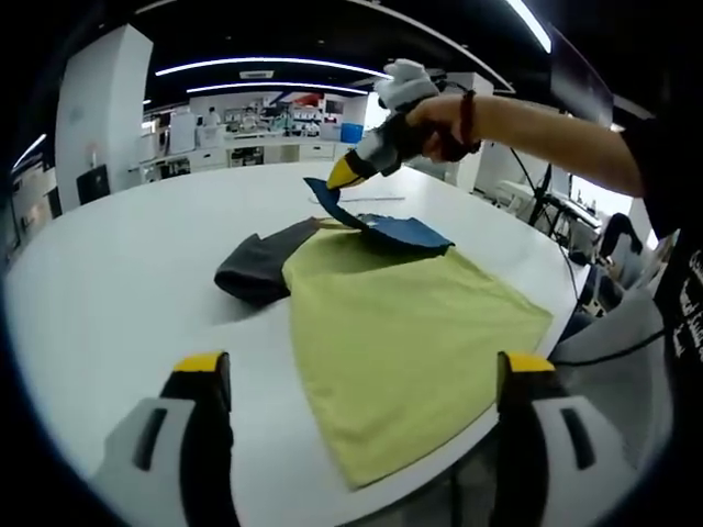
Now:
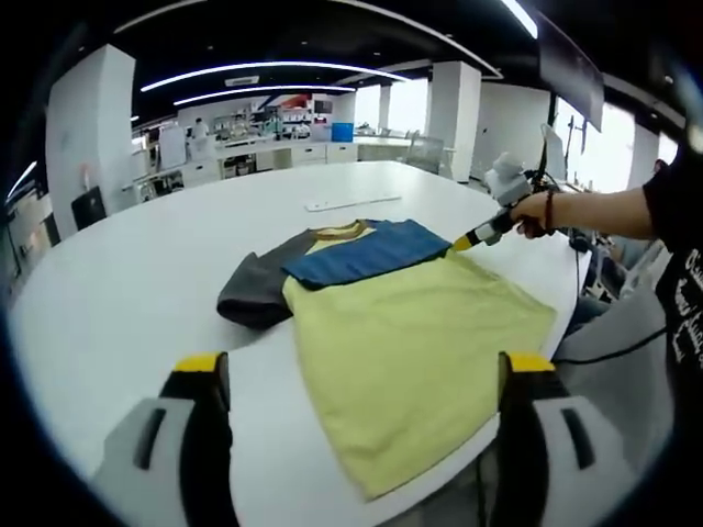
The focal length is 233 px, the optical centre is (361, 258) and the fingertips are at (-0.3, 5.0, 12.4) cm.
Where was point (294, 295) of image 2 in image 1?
[292, 275]
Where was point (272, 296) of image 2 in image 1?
[271, 274]
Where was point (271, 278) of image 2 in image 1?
[271, 258]
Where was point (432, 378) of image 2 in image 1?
[425, 368]
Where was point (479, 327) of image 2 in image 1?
[475, 324]
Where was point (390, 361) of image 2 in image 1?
[384, 348]
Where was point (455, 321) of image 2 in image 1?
[451, 316]
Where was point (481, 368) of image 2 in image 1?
[475, 363]
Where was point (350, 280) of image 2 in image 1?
[350, 268]
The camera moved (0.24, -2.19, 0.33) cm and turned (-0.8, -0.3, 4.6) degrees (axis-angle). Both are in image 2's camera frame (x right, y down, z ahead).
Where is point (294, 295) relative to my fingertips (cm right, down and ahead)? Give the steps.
Match in image 1: (292, 275)
Lens distortion: small
Corrected for the turn = (292, 275) rotated by (0.8, 0.3, -4.6) degrees = (295, 277)
Disparity in y = 277 - 295 = -18 px
Pixels from centre = 277 - 258 = 19 px
Depth = (focal length * move down - pixels from centre * move ahead) / disparity = (233 * (-2.19) - 19 * 0.33) / (-18) = (-510.27 - 6.27) / (-18) = -516.54 / (-18) = 28.7 cm
Right of the camera: about -8.6 cm
Down from the camera: about 4.7 cm
From the fingertips = (right, down, depth) - fingertips = (-8.6, 4.7, 28.7) - (-0.3, 5.0, 12.4) = (-8.3, -0.3, 16.3) cm
Would the fingertips close on that exact spot? no
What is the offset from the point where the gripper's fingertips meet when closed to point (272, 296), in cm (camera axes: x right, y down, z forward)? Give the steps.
Match in image 1: (271, 274)
Lens distortion: too large to triangulate
Depth by eye: about 28.0 cm
Right of the camera: about -11.3 cm
Down from the camera: about 4.9 cm
From the fingertips = (right, down, depth) - fingertips = (-11.3, 4.9, 28.0) - (-0.3, 5.0, 12.4) = (-11.0, -0.1, 15.6) cm
Would the fingertips close on that exact spot? no
